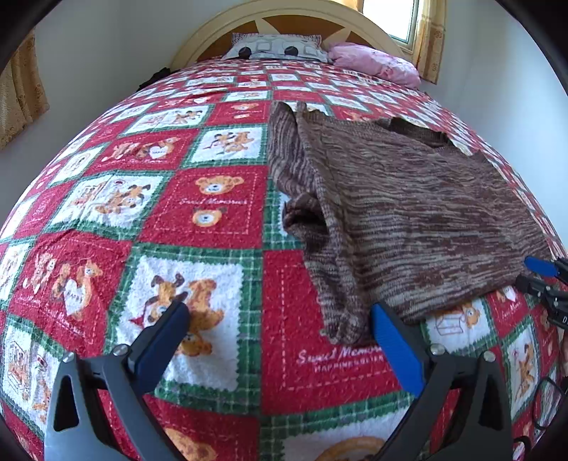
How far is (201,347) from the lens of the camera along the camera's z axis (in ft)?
0.31

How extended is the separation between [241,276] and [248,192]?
74 millimetres

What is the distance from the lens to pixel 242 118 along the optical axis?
259mm

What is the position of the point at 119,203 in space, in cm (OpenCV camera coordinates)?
(-14.3, -3.5, 15.6)

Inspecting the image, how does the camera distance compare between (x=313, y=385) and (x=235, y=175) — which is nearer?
(x=313, y=385)

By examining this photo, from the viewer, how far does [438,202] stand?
0.16m

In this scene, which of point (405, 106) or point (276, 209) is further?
point (405, 106)

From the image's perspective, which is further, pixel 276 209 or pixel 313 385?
pixel 276 209

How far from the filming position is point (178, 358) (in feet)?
0.29

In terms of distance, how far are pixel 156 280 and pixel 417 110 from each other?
0.72 metres

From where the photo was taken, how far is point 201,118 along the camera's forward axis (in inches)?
10.50

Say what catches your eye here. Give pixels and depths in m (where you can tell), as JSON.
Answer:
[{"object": "sweater", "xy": [408, 212], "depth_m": 0.151}, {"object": "wooden headboard", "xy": [284, 17]}]

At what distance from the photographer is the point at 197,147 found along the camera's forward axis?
21.6 centimetres

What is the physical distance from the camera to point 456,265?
0.424 feet

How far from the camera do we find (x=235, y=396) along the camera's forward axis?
0.268 feet

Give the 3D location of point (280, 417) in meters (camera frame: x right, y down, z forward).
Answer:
(0.002, 0.082, 0.076)

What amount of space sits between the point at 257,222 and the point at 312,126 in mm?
128

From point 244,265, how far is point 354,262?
2.58 inches
